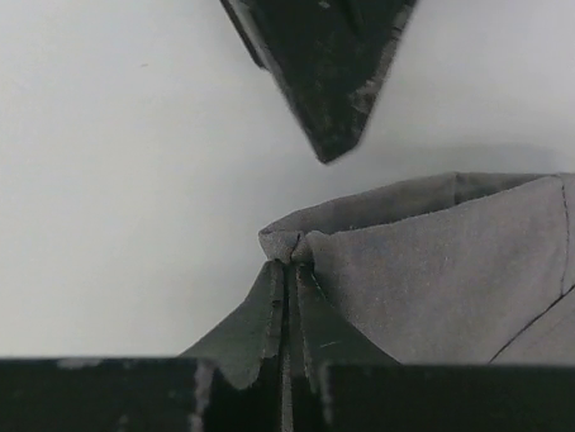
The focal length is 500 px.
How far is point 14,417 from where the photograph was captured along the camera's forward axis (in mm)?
32

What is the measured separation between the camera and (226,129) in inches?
8.87

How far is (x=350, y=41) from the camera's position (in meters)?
0.122

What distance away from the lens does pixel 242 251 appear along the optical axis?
227 mm

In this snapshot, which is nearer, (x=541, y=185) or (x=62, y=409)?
(x=62, y=409)

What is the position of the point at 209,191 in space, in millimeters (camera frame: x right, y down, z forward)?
(-35, -12, 225)

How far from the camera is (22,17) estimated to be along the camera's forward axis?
0.700 feet

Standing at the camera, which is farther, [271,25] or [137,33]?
[137,33]

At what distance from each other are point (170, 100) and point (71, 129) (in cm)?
4.5

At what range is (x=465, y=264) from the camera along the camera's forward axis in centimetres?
22.0

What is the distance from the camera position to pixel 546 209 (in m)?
0.236

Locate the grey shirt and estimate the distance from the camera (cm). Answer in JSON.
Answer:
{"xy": [488, 279], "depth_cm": 22.7}

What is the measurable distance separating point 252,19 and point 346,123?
4.1 centimetres

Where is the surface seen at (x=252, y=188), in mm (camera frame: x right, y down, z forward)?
(-16, -13, 227)

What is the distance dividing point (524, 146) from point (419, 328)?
0.105 m

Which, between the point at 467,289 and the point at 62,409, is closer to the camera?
the point at 62,409

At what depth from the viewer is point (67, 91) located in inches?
8.54

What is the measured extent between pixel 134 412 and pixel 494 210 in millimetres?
217
